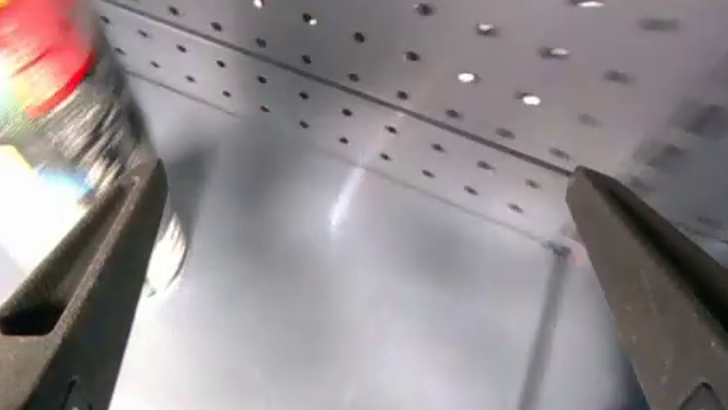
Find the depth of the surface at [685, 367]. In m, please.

0.085 metres

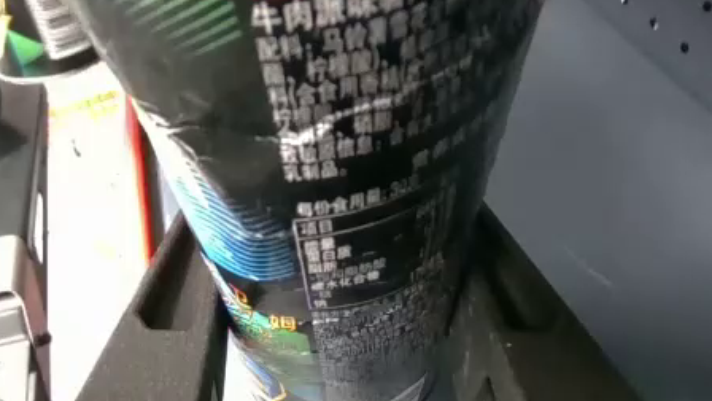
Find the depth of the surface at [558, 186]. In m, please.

0.270 metres

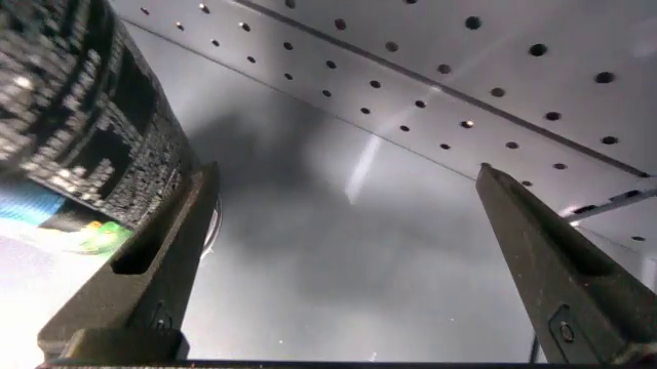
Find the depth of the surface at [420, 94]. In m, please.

0.171 metres

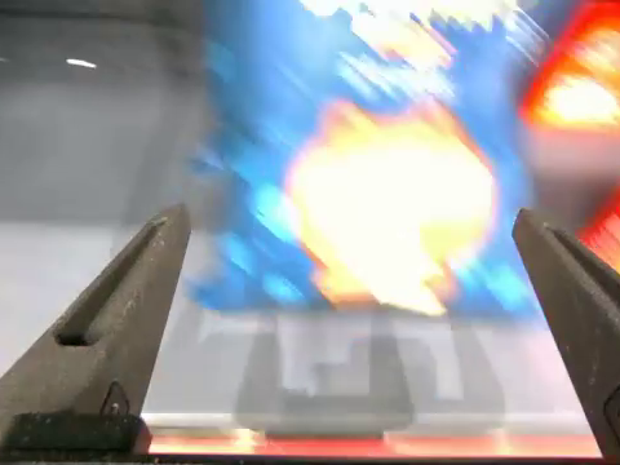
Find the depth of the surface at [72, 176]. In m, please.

0.322 metres

